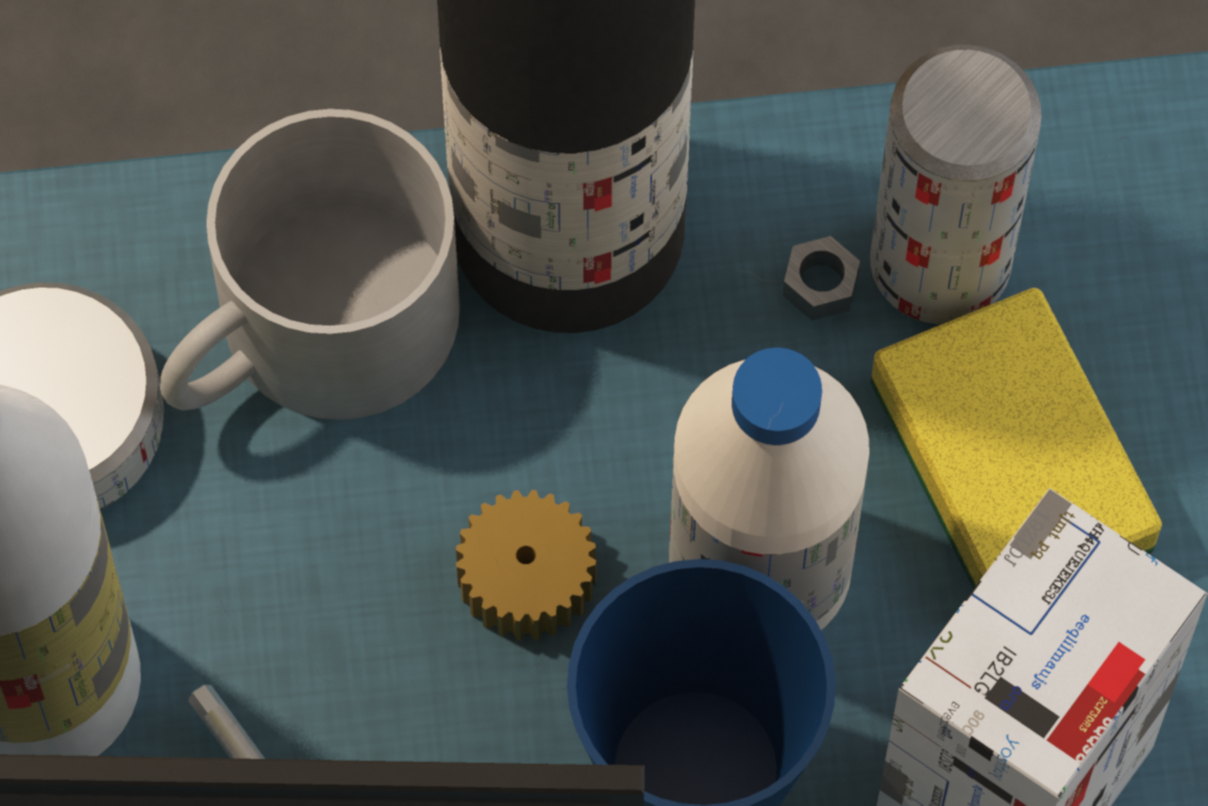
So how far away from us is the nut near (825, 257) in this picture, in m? 1.74 metres.
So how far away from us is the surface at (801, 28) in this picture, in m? 2.55 metres.
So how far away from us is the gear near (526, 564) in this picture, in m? 1.68 metres.
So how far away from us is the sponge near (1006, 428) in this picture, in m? 1.70 metres.
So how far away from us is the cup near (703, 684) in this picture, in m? 1.67 metres.
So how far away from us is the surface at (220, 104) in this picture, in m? 2.53 metres.
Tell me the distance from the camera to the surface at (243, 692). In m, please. 1.68 metres.
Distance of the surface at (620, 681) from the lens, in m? 1.64 metres.
